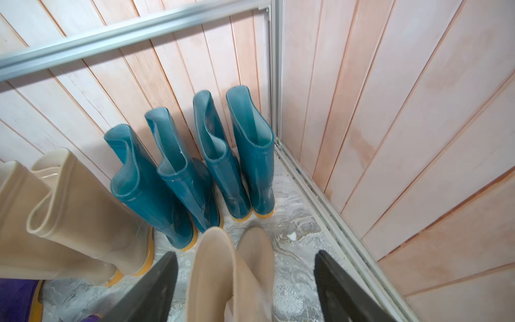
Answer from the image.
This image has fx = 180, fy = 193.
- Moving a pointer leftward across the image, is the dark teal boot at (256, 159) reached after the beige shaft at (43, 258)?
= no
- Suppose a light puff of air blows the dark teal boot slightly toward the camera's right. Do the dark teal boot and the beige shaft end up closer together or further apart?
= further apart
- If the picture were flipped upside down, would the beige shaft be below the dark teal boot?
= no
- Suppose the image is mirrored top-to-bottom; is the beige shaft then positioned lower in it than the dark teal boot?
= no
